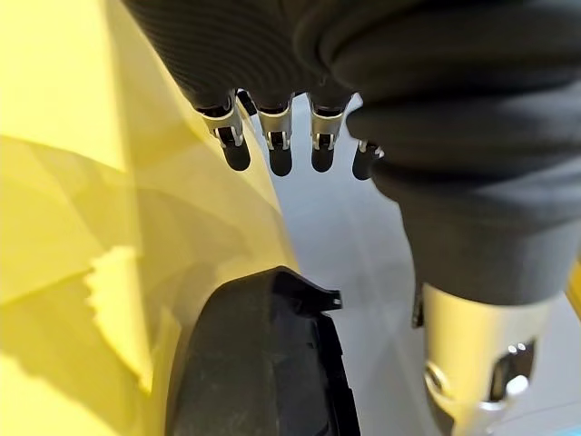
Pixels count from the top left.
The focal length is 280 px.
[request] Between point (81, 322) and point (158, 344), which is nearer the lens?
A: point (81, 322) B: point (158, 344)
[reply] A
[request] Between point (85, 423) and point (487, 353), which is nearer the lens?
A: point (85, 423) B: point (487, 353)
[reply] B
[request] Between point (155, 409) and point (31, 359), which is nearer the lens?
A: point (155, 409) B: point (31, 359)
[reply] B
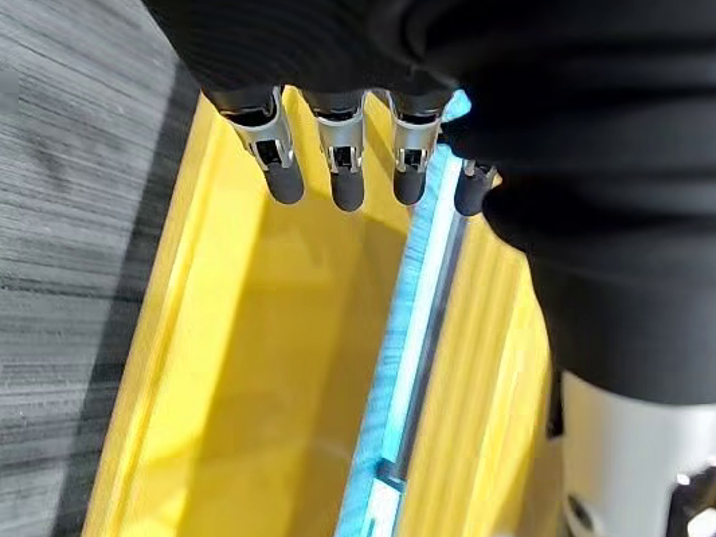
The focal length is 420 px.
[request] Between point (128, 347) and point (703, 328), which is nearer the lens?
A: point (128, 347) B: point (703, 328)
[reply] B
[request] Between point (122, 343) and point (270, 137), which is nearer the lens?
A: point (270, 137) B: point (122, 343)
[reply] A
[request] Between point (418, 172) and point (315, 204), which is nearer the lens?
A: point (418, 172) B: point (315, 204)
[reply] A
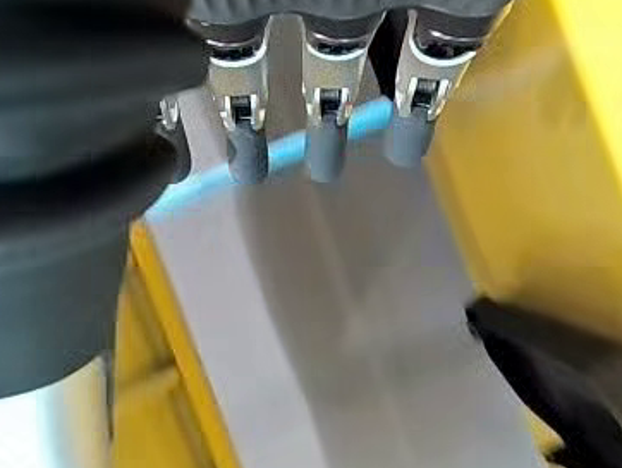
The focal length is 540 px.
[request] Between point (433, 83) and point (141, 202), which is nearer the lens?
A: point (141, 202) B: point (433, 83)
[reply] A
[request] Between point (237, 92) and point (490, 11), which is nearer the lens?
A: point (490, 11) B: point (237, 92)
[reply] A
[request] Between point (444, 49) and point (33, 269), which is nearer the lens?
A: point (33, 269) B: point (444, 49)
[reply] A
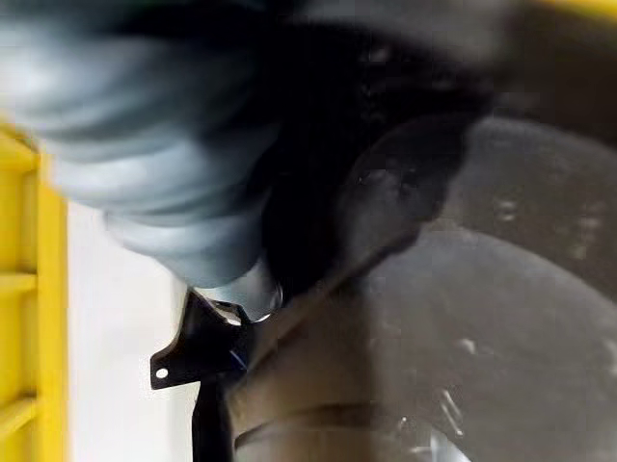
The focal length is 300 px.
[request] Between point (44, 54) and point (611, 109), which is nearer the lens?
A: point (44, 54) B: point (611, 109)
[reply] A
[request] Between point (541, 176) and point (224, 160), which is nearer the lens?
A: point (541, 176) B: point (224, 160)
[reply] B
